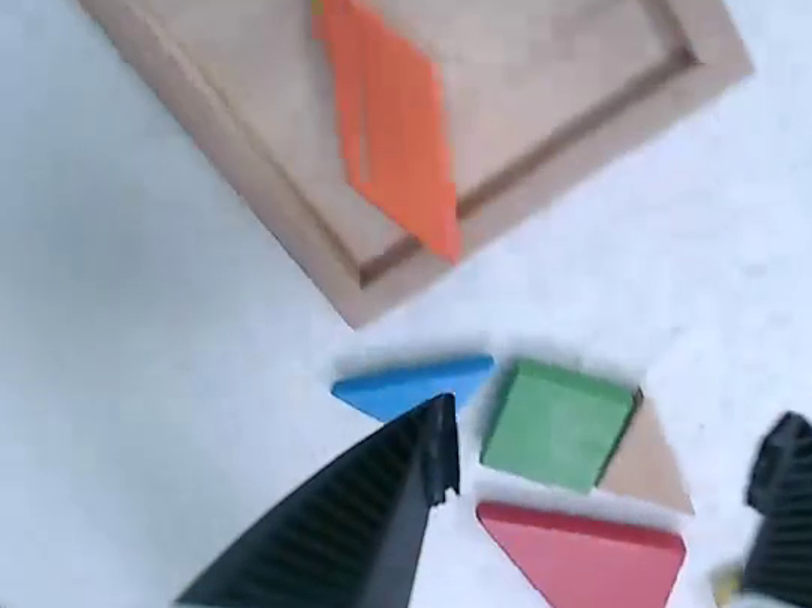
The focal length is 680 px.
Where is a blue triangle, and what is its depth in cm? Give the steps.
Position in the image: (409, 385)
Edges: (342, 400), (491, 375)
Size in pixels = √((491 − 342)² + (400 − 375)²) = 151 px
Physical size ≈ 4.4 cm
Depth = focal length × physical size / size in pixels = 680 × 4.4 / 151 = 19.8 cm
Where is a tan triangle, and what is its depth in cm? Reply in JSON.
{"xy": [649, 469], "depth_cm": 21.3}
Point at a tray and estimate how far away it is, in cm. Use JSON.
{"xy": [704, 42], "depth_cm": 16.3}
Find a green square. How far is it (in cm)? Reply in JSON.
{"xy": [558, 426], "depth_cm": 19.8}
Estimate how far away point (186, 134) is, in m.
0.175
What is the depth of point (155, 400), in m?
0.206
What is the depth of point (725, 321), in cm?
19.5
